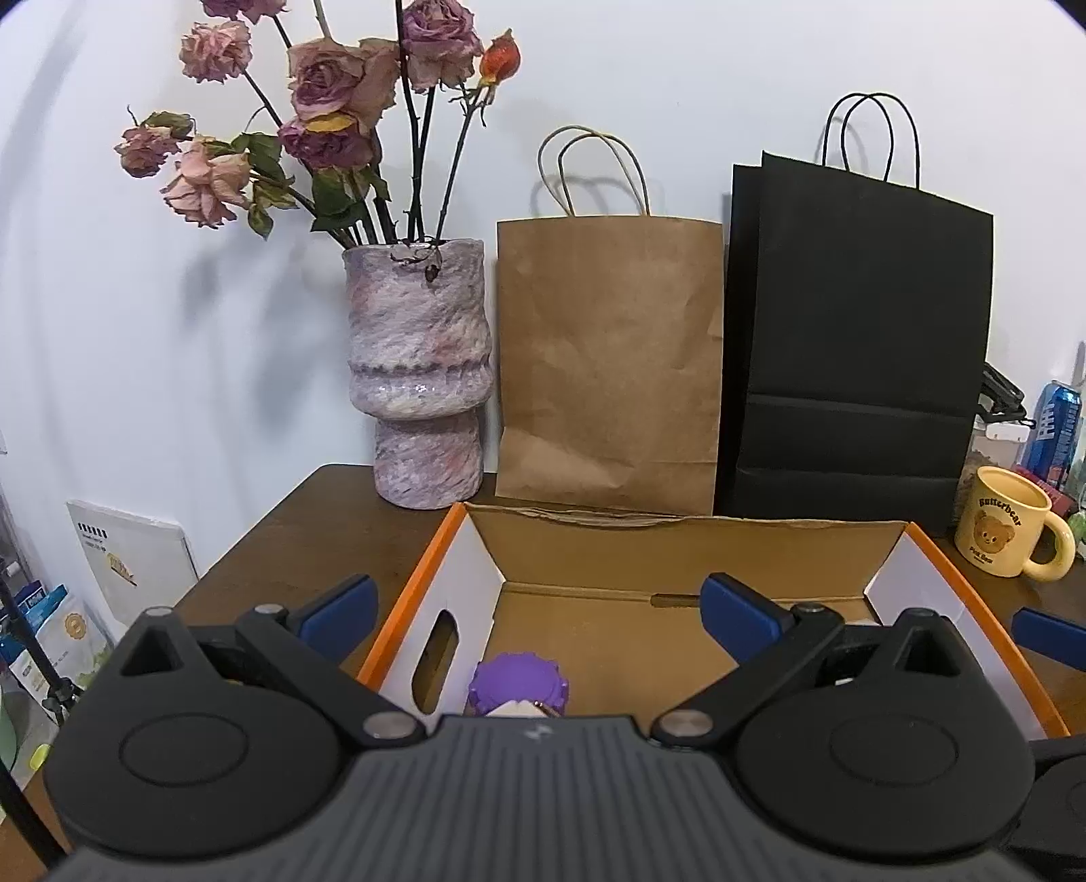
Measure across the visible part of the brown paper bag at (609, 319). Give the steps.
Actual size ≈ 20.6 cm
Edge pixels: (498, 318), (721, 321)
Size in pixels = √((721 - 498)² + (321 - 318)²) = 223 px
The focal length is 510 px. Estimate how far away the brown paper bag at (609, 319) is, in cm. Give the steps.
Depth = focal length · actual size / size in pixels = 510 · 20.6 / 223 = 47.1 cm
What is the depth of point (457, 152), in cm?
42.3
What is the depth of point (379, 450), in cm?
46.5
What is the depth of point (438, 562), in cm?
27.8
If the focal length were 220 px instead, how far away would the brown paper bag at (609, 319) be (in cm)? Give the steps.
Depth = focal length · actual size / size in pixels = 220 · 20.6 / 223 = 20.3 cm
